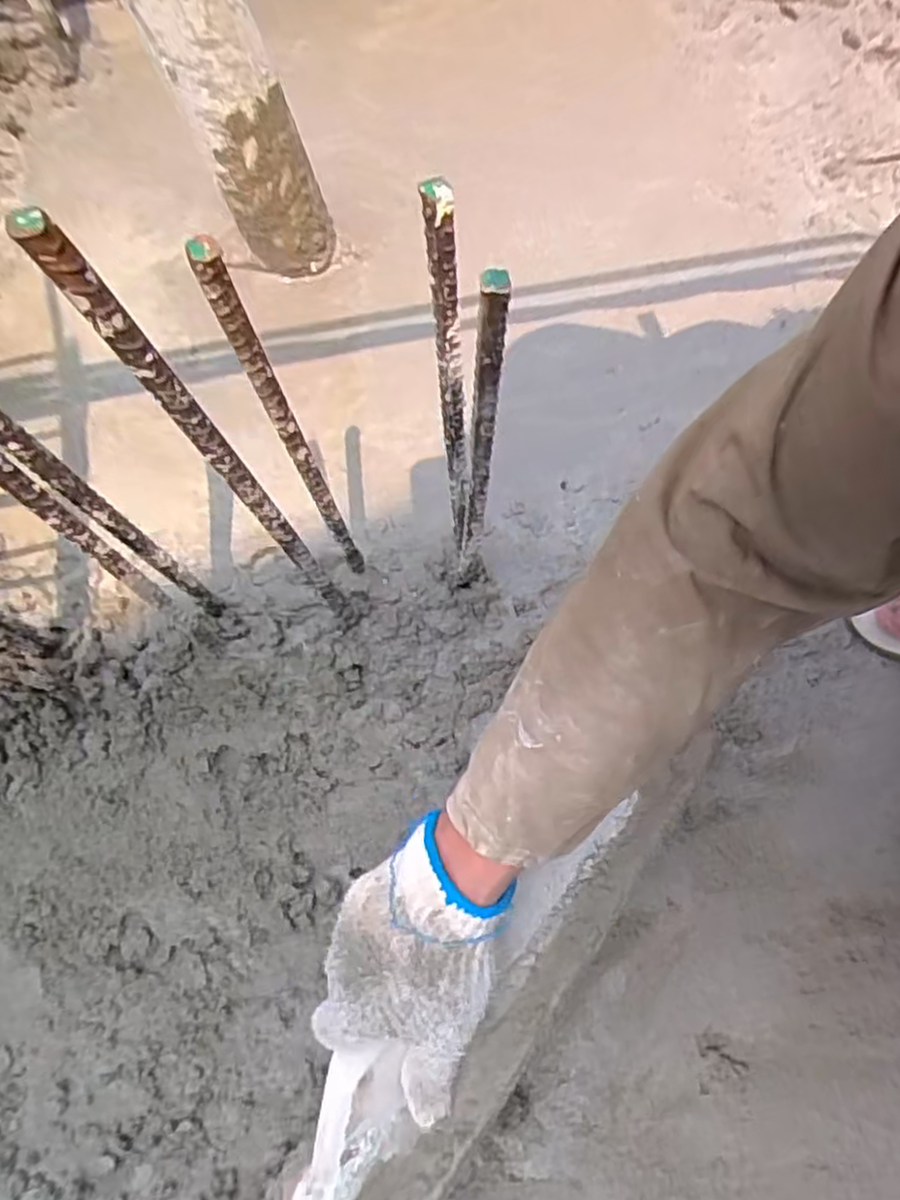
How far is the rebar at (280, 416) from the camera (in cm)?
37.6
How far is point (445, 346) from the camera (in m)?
0.374
